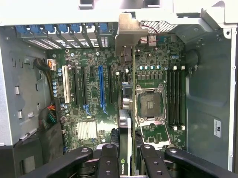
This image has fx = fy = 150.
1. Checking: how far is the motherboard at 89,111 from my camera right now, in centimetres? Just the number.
35.5
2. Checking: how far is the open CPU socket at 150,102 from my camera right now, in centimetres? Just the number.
36.1
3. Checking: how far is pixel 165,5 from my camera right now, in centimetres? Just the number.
36.3
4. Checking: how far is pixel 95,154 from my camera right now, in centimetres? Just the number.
10.1
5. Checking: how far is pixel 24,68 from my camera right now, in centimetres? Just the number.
24.7
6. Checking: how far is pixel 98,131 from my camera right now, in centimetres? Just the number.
36.0
